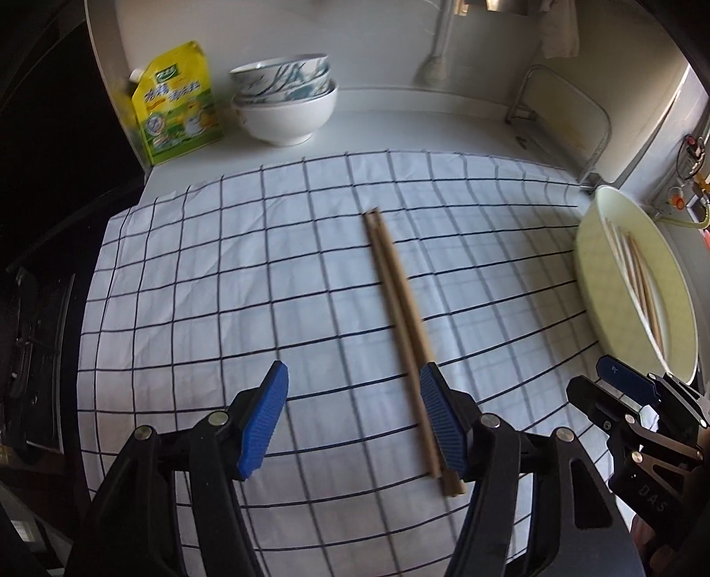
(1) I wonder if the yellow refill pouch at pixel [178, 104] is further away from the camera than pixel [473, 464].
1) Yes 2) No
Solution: 1
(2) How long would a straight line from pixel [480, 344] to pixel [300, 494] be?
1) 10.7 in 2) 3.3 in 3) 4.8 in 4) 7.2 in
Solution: 4
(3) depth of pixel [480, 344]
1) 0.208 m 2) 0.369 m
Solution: 1
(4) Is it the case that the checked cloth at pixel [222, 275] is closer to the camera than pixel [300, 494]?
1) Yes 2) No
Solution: 2
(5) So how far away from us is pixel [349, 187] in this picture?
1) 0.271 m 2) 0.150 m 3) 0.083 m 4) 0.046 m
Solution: 1
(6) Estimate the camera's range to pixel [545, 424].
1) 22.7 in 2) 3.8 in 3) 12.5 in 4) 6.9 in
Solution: 4
